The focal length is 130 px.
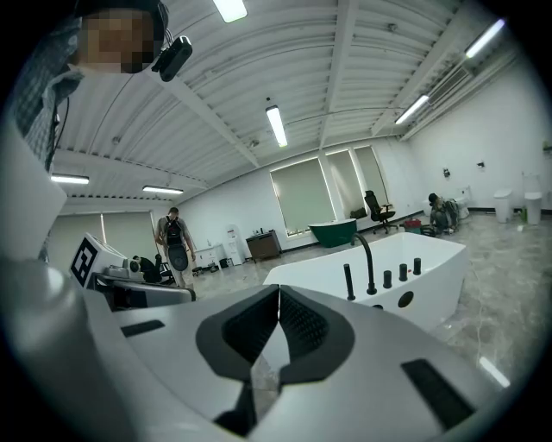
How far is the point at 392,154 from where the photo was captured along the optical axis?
331.9 cm

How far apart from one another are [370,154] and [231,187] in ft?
16.368

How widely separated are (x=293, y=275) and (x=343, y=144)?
14.798 feet

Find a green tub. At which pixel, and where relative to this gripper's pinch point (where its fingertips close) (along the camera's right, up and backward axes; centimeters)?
[332,232], offset (143.9, -28.2, -315.1)

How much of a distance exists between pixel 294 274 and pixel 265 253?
8.778ft

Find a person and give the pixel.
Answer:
(174,237)

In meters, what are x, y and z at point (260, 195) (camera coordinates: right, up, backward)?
(-0.564, 0.811, -4.262)

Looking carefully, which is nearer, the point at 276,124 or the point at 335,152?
the point at 276,124

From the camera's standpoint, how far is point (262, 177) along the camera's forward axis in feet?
13.849

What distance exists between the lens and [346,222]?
320.1cm

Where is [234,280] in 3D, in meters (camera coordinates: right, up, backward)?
(-1.051, -1.450, -2.884)

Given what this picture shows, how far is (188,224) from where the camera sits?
4746 mm

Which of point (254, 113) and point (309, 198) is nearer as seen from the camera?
point (254, 113)

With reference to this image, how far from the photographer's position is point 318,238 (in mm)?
3594

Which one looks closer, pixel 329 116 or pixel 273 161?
pixel 329 116

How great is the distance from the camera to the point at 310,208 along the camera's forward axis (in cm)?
416.8

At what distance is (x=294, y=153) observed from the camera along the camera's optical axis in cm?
374.5

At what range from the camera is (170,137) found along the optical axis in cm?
177.5

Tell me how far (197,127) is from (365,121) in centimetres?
417.4
